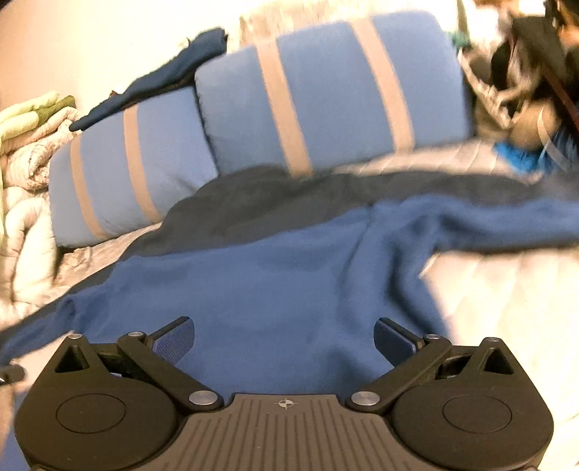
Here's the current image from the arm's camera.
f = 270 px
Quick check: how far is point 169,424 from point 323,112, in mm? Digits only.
530

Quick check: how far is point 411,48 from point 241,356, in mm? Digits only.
587

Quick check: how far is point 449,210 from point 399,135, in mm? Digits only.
305

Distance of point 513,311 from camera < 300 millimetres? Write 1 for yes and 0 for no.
1

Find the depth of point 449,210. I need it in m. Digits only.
0.235

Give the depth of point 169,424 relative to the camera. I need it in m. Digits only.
0.043

